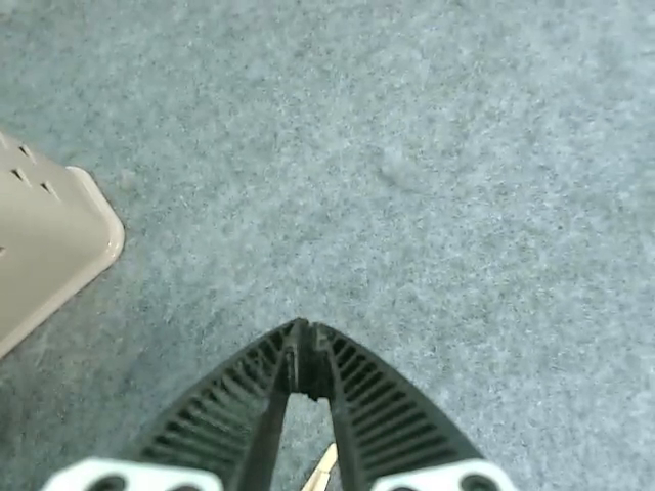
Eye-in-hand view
- What's the camera's distance to point (248, 84) in cm? Say it as you would aloud.
- twenty-seven centimetres
- Camera-to-point (403, 256) range in cm? Say it as you would aloud.
- twenty-two centimetres
- Depth of point (585, 77) from the viewer in cm? Say it as you would aloud.
- twenty-three centimetres
- depth of point (92, 324)
Measure in cm. Say it as you would aloud.
- twenty-five centimetres
- Of point (194, 461) and point (485, 143), which one is farther from the camera?
- point (485, 143)
- Judging from the image, how far is point (585, 77) from point (112, 360) in cm? Say it as you would aloud.
- twenty-eight centimetres
- what's the real distance point (248, 84) to point (194, 461)
Measure in cm. Say it as you would aloud.
- twenty-three centimetres
